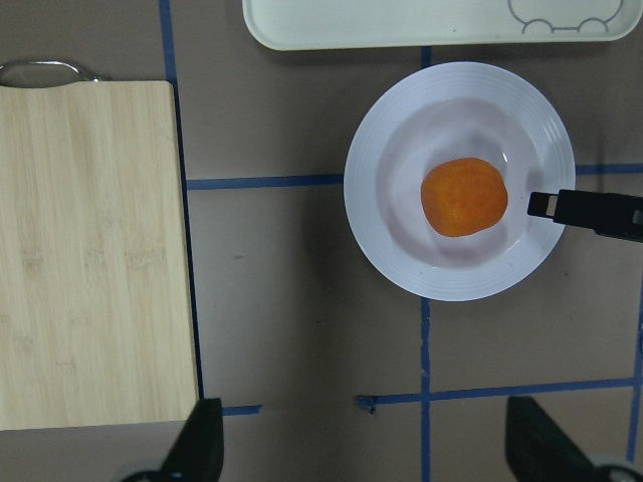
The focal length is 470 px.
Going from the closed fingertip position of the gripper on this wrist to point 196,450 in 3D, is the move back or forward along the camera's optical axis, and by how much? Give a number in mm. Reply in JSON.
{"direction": "back", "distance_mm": 42}

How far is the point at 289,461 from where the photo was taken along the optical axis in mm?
506

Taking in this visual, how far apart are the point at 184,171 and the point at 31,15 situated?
18.8 cm

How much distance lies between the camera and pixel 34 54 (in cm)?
41.8

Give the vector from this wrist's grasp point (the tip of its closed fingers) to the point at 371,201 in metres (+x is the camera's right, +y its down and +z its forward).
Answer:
(0.032, -0.097, 0.277)

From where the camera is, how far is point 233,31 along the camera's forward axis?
0.428 m

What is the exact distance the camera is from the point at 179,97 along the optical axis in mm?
435

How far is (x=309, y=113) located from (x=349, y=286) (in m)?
0.176

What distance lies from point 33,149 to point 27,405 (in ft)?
0.832

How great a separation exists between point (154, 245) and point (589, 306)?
1.505 ft

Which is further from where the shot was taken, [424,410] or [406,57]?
[424,410]

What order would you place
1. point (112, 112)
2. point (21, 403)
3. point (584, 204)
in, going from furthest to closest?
point (21, 403) > point (112, 112) > point (584, 204)

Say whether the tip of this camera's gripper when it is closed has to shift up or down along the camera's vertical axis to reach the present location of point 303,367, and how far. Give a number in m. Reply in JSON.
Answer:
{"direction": "down", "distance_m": 0.073}

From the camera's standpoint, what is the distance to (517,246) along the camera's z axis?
18.15 inches

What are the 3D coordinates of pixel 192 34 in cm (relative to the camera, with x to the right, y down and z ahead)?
(-12.1, -19.1, 42.6)

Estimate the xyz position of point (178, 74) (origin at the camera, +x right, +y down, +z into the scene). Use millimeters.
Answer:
(-135, -156, 431)

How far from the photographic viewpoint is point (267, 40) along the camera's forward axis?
1.400 feet

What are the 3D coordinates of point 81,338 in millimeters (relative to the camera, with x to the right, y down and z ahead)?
(-238, 94, 457)

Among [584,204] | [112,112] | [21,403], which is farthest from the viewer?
[21,403]

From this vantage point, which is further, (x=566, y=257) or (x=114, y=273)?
(x=566, y=257)

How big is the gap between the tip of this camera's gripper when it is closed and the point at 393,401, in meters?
0.367

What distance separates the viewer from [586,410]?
0.525 m

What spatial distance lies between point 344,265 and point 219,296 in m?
0.130

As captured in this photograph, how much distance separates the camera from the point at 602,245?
493mm

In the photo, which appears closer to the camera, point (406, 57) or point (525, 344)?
point (406, 57)

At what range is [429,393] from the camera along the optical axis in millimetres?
506

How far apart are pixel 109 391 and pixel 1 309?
0.128 m
